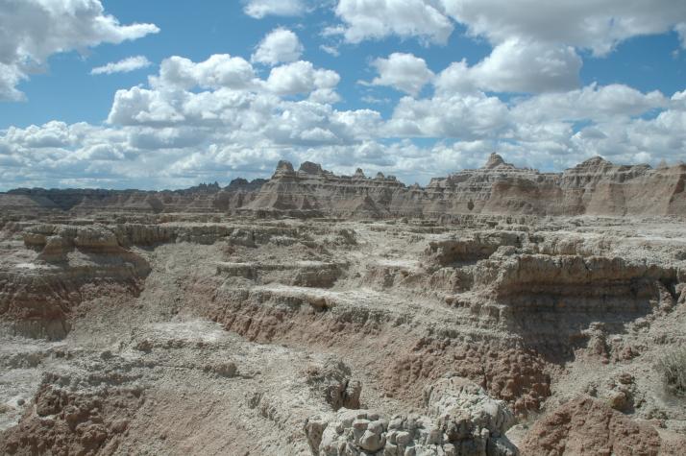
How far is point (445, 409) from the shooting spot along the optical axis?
16.7 meters

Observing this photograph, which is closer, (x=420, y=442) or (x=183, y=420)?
(x=420, y=442)

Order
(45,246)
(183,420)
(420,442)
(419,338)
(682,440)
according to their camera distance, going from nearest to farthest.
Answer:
(420,442) < (682,440) < (183,420) < (419,338) < (45,246)

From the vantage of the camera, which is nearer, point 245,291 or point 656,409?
point 656,409

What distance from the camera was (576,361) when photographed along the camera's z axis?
85.9ft

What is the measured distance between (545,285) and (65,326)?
28180mm

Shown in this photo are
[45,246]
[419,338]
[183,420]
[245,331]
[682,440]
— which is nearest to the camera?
[682,440]

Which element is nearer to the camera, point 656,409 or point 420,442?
point 420,442

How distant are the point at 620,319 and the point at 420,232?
127 ft

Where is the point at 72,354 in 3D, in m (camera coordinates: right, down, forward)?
(-11.76, 5.51, 26.20)

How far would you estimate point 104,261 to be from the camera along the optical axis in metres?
42.7

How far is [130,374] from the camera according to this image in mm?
22781

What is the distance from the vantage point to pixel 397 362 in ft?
89.9

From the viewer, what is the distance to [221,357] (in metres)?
25.5

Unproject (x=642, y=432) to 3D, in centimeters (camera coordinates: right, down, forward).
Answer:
(869, 594, 1750)

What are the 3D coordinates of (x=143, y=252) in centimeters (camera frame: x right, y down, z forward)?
(-1571, 189, 4750)

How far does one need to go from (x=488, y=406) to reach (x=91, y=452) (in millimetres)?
13392

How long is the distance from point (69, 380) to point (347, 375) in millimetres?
10150

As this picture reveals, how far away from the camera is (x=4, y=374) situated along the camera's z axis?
97.0 feet

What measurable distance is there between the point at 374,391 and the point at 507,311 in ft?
22.9

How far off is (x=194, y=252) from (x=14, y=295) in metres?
13.8

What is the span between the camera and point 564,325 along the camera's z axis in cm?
2744

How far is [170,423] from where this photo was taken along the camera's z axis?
21141 millimetres
